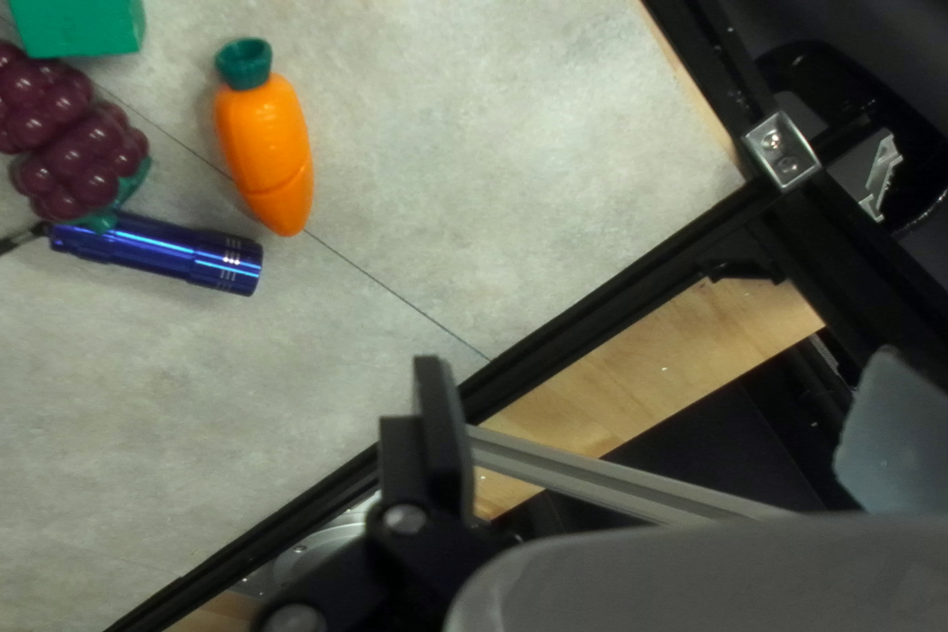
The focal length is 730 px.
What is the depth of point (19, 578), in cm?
52.2
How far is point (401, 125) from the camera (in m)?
0.306
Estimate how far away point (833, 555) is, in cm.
7.8
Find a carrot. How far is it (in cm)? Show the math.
Position in the image: (262, 129)
Edge pixels: (238, 40), (289, 235)
Size in the image = sqrt((289 - 238)^2 + (235 - 40)^2) = 202 px
Physical size: about 7.9 cm
Distance from the camera = focal length * physical size / size in the image = 730 * 7.9 / 202 = 28.5 cm
